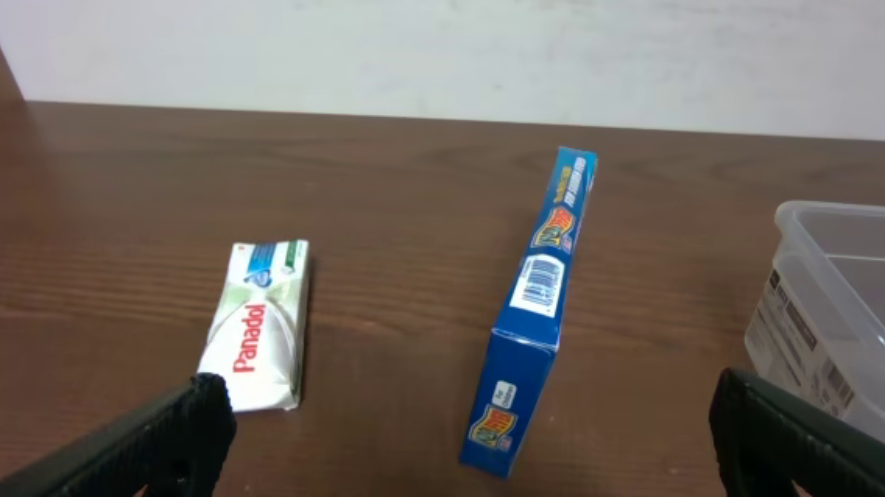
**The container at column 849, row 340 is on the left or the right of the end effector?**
right

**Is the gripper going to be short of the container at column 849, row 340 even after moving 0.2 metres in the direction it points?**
no

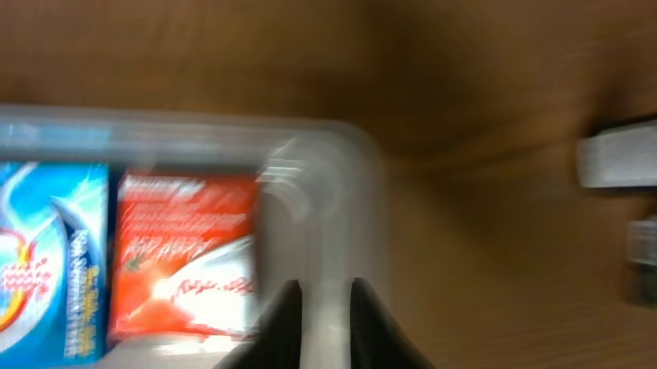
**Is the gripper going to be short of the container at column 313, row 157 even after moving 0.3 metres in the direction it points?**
no

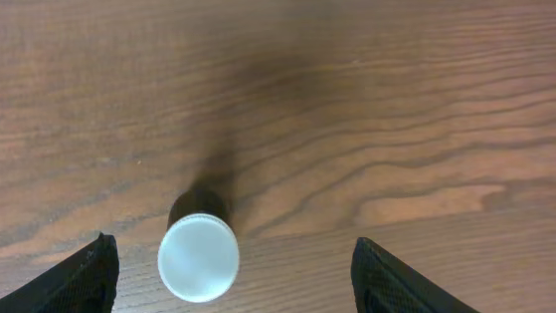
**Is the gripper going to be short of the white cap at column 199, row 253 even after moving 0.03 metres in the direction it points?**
no

